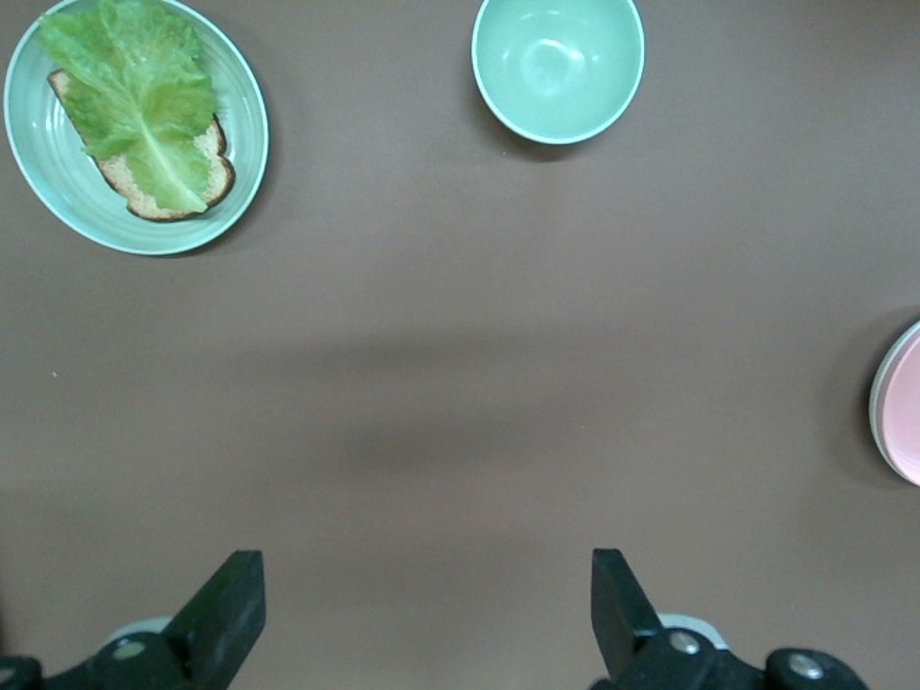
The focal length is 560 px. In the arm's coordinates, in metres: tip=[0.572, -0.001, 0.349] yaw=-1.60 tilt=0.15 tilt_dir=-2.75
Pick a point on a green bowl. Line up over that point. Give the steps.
Green bowl: at (557, 63)
Where the gripper would land: (428, 332)
Offset right in the image ~ 0.114 m
Offset up in the image ~ 0.226 m
Image right, in the arm's axes = (cos(yaw), sin(yaw)) = (cos(-1.60), sin(-1.60)) = (-0.029, -1.000)
Image up, in the arm's axes = (-sin(yaw), cos(yaw)) = (1.000, -0.029)
Move = offset right * image right + offset up * image up = 0.114 * (-0.029, -1.000) + 0.226 * (1.000, -0.029) = (0.223, -0.121) m
New position = tip + move = (0.572, -0.001) + (0.223, -0.121) = (0.795, -0.122) m
Length of the move = sqrt(0.223**2 + (-0.121)**2) = 0.254 m
Lined up to begin with (within 0.02 m)? 0.254 >= 0.02, so no
